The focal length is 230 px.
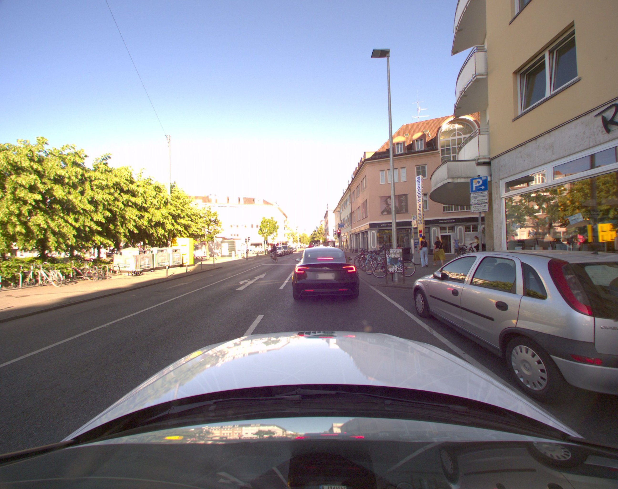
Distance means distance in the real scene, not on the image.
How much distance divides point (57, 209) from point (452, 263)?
1653 cm

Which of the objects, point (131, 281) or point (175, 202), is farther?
point (175, 202)

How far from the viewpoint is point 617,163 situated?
5.05 meters

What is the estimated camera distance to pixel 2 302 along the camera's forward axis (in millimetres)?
7410

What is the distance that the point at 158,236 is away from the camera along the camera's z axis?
1838 centimetres

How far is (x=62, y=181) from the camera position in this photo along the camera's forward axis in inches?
461

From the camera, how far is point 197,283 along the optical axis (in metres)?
10.7

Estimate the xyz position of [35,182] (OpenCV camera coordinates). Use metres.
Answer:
(-11.84, -2.53, 9.85)

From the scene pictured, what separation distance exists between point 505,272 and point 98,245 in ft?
59.5

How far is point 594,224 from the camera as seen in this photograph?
5.76m

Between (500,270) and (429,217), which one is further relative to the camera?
(429,217)

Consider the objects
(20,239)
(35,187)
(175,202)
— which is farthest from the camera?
(175,202)

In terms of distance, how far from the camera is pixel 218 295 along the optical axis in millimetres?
7253

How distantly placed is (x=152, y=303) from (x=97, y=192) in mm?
10313

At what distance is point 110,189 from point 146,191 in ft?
10.6

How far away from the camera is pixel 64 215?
1131cm

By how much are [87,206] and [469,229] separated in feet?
112

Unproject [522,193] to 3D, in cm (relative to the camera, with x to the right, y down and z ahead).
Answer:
(666, -156, 736)

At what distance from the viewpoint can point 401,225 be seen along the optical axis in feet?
85.3

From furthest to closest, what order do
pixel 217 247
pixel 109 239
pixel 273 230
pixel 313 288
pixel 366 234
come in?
pixel 273 230 → pixel 217 247 → pixel 366 234 → pixel 109 239 → pixel 313 288

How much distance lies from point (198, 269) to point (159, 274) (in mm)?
2779

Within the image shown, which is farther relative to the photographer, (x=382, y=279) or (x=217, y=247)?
(x=217, y=247)

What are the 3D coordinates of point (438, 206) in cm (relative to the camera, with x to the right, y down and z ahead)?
(1342, -384, 2474)
